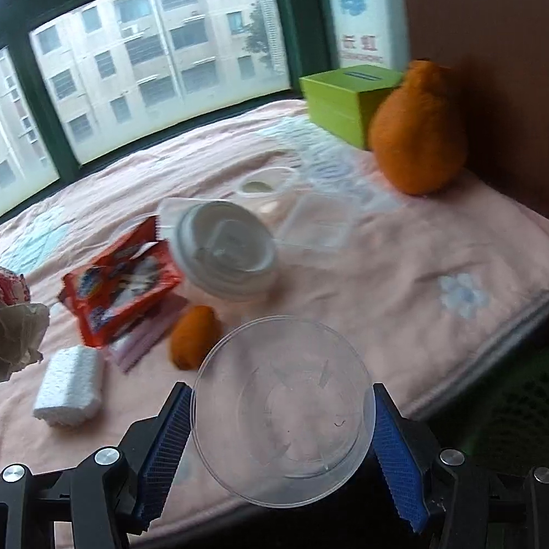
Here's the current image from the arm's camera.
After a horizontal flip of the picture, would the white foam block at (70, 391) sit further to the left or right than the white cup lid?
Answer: right
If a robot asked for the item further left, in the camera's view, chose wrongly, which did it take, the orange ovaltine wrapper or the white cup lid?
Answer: the white cup lid
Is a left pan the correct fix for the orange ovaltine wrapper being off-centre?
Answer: yes
